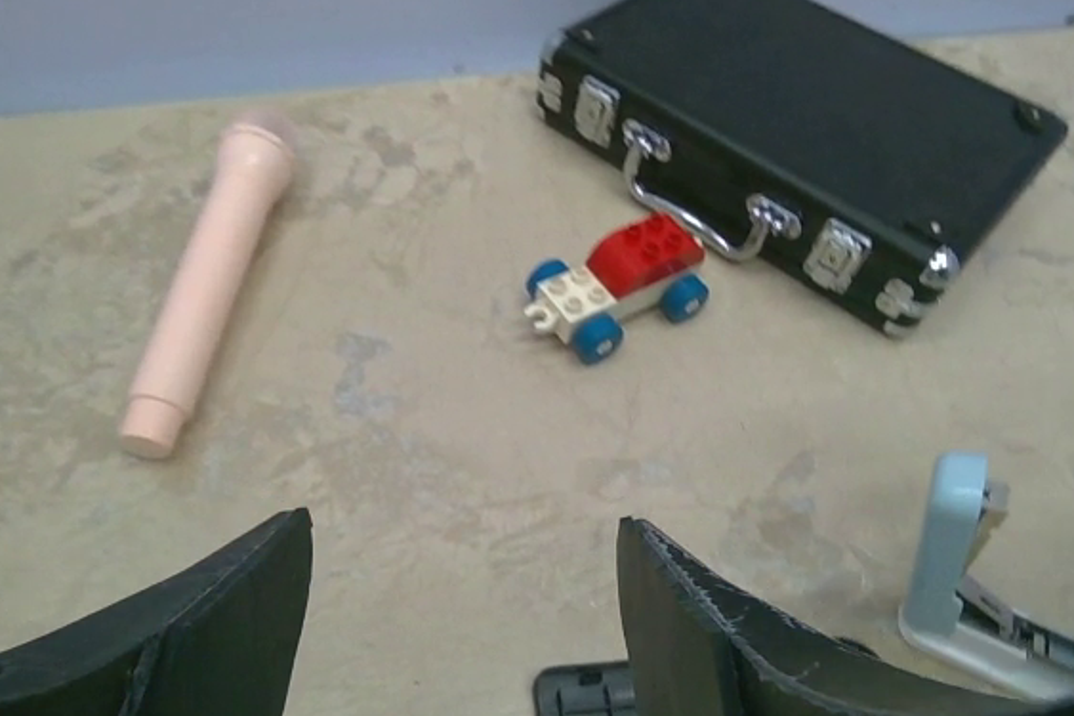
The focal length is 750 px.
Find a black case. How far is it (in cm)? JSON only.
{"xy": [762, 119], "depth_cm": 45.7}
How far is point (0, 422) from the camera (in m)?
0.369
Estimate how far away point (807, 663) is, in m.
0.078
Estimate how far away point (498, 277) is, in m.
0.450
